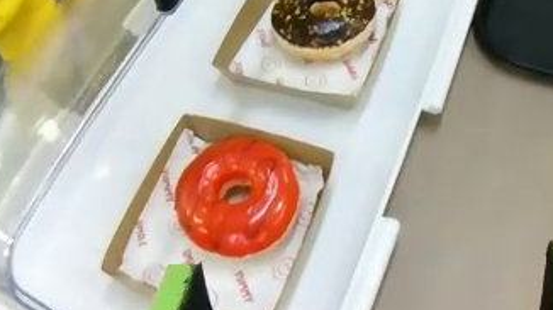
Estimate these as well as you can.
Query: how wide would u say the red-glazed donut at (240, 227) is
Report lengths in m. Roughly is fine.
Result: About 0.09 m across.
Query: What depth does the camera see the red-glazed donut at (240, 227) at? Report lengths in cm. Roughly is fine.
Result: Close to 41 cm.
